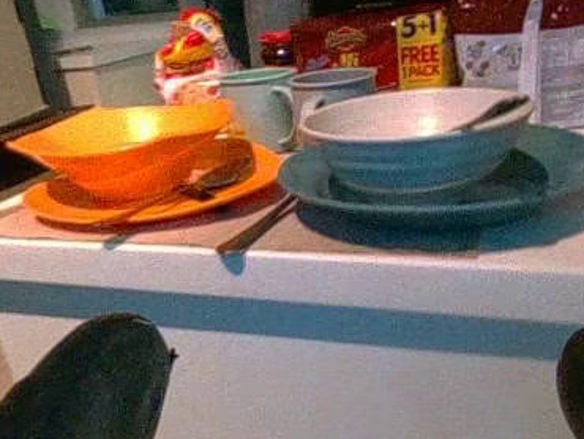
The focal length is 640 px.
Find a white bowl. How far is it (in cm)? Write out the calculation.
Location: (430, 160)
Edge pixels: (321, 153), (518, 135)
Size in pixels = √((518 − 321)² + (153 − 135)²) = 198 px
Actual size ≈ 12.3 cm
Distance = focal length × actual size ÷ size in pixels = 640 × 12.3 ÷ 198 = 39.8 cm
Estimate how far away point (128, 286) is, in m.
0.469
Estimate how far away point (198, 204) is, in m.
0.507
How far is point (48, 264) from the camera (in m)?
0.489
